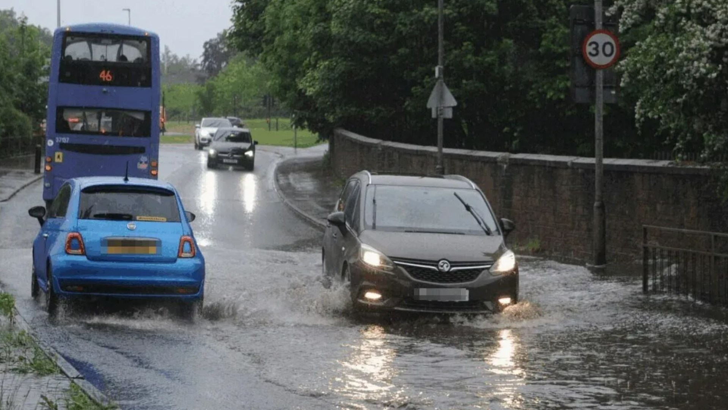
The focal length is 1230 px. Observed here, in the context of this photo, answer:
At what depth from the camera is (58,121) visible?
2731 cm

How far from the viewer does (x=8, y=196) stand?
31.4m

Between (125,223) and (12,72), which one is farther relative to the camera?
(12,72)

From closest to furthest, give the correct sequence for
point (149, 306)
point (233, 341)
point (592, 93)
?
point (233, 341) < point (149, 306) < point (592, 93)

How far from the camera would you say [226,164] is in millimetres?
48844

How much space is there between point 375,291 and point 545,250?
8633 mm

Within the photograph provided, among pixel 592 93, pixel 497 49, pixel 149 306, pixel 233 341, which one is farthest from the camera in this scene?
pixel 497 49

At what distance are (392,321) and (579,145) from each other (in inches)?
904

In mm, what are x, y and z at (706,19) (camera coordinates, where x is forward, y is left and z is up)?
(14664, -4064, 2195)

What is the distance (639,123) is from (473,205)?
328 centimetres

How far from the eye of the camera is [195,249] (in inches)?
498

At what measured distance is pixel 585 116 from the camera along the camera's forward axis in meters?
34.9

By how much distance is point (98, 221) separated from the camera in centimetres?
1252

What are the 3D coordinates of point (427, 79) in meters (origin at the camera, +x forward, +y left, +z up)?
(34.38, -1.78, 3.50)

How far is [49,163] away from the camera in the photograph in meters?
27.8

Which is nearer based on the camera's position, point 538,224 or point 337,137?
point 538,224

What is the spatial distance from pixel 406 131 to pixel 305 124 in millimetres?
8364

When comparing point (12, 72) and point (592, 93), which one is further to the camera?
point (12, 72)

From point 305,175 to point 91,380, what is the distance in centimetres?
3403

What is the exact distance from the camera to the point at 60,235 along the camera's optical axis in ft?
40.9

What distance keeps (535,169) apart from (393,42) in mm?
15595

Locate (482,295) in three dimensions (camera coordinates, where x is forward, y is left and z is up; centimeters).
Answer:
(1241, -119, -91)

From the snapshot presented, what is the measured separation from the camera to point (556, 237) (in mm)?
20125
